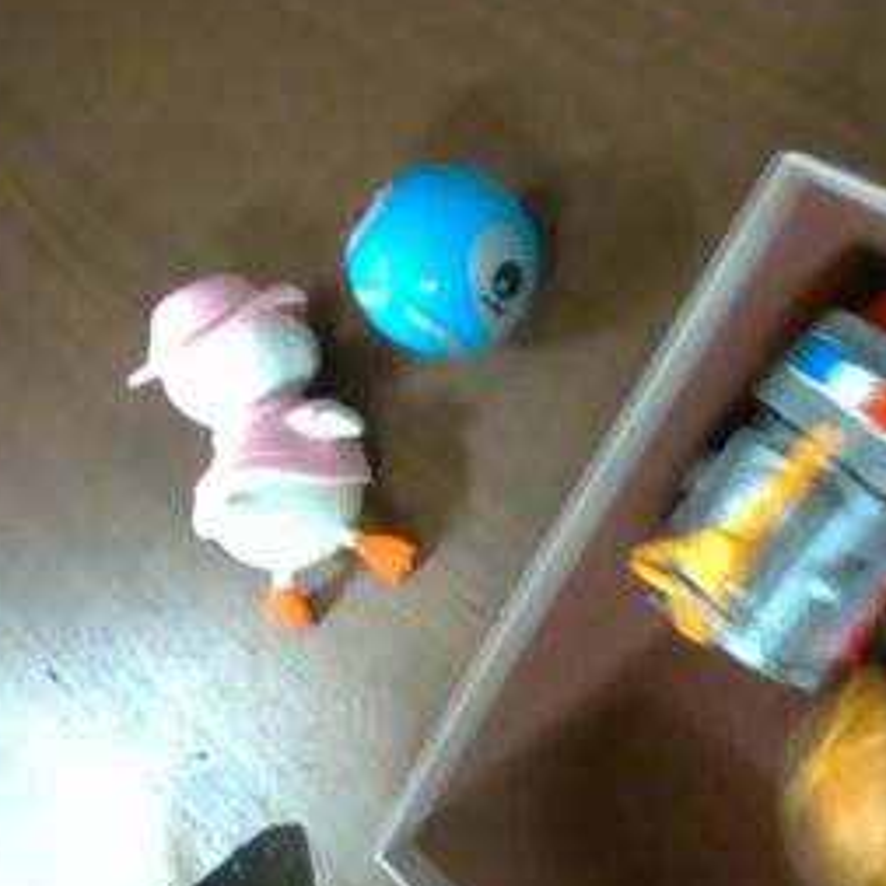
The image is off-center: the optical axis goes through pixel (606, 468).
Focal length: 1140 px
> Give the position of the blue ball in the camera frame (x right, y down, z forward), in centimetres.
(-5.0, -6.7, 34.7)
